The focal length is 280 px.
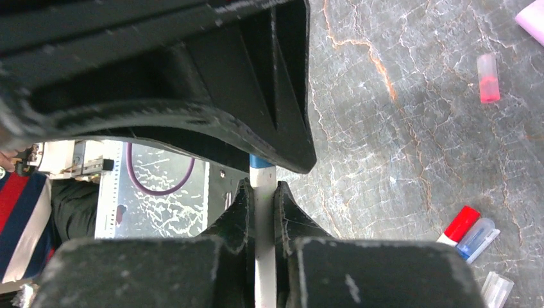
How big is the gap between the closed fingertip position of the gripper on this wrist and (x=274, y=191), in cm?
2.6

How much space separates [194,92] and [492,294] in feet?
0.860

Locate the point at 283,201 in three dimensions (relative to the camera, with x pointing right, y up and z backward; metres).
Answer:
(0.005, -0.018, -0.110)

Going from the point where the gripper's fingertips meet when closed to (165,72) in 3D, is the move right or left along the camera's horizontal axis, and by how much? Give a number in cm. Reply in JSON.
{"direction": "left", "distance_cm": 2.5}

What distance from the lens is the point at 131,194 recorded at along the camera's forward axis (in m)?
0.614

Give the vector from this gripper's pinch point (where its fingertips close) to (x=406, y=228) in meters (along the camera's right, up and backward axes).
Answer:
(0.129, -0.052, -0.109)

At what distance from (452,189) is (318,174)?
5.27 inches

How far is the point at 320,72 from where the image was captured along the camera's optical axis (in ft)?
1.118

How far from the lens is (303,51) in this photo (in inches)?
4.51

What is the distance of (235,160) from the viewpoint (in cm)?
14.9

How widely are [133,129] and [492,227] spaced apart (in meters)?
0.259

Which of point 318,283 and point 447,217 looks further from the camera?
point 447,217

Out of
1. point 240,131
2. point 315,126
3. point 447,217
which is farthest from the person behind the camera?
point 315,126

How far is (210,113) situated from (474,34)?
0.275 m

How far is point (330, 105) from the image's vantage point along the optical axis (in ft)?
1.069

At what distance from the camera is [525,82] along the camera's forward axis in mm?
217

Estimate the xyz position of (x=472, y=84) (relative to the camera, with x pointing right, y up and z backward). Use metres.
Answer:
(0.176, 0.061, -0.239)

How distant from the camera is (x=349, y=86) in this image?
1.029ft

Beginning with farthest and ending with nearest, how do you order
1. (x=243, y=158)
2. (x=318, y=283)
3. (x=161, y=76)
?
(x=243, y=158) > (x=161, y=76) > (x=318, y=283)

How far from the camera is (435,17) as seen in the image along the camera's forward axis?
264 millimetres

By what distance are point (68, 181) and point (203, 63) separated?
1066 mm

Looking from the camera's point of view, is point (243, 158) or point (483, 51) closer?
point (243, 158)

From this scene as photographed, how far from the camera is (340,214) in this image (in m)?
0.302

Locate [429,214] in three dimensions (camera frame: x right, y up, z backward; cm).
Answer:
(14.3, -5.4, -24.8)

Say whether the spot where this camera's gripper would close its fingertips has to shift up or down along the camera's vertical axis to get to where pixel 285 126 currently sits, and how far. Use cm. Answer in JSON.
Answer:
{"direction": "up", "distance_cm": 2.9}

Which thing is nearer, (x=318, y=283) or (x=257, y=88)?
(x=318, y=283)

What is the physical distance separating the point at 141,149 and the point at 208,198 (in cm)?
26.4
